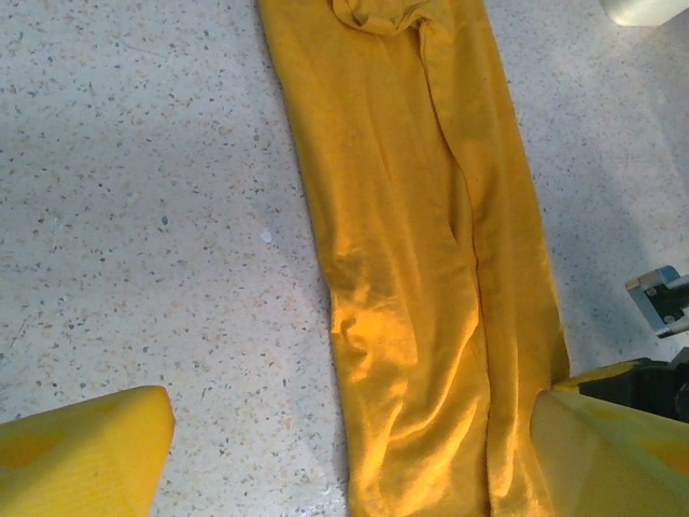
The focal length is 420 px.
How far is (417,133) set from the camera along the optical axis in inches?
13.28

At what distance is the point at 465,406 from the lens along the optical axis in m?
0.295

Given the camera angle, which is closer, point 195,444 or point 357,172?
point 195,444

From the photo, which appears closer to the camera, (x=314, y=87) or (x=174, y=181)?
(x=174, y=181)

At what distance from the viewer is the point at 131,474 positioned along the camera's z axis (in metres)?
0.079

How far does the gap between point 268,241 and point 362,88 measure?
0.146m

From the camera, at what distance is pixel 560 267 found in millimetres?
368

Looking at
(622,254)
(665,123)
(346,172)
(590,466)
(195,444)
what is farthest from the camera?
(665,123)

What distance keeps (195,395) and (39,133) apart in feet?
0.585

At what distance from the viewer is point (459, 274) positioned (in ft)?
1.010

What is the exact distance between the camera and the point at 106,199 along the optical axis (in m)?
0.247

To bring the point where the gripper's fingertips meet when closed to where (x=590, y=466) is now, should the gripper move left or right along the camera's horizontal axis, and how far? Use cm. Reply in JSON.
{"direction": "right", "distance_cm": 4.1}

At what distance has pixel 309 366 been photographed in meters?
0.269

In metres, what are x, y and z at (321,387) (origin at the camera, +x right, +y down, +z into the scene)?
(-0.015, 0.083, 0.269)

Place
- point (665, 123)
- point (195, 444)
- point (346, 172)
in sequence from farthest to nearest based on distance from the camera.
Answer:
point (665, 123), point (346, 172), point (195, 444)

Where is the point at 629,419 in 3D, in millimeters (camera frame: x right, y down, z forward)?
(51, 29, 74)

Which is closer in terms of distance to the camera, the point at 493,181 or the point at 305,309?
the point at 305,309

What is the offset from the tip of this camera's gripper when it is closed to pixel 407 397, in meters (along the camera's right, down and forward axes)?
(0.042, 0.061, 0.191)

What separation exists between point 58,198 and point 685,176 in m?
0.600

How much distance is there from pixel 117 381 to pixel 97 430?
184mm

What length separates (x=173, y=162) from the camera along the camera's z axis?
0.874ft

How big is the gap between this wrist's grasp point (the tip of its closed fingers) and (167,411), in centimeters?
4.1

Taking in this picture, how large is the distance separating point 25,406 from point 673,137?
2.105ft

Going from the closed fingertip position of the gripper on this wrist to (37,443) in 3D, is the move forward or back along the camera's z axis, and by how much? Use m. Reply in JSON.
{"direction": "back", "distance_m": 0.022}

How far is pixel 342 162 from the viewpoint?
304 mm

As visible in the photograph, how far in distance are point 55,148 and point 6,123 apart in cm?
2.7

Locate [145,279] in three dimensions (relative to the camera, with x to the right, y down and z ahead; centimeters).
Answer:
(-11.7, 1.3, 24.5)
